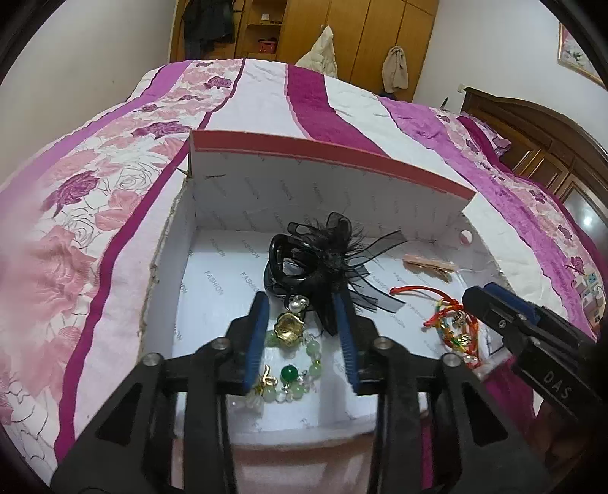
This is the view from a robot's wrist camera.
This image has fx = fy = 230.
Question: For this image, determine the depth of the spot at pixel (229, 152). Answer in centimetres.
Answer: The depth is 14.5cm.

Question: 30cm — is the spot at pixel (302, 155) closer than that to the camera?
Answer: Yes

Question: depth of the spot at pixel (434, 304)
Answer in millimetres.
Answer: Somewhere near 180mm.

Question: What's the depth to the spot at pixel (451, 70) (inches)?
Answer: I'd say 56.2in.

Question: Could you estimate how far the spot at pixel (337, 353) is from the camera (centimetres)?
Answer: 13.5cm from the camera.

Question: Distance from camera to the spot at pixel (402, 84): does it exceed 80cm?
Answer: Yes

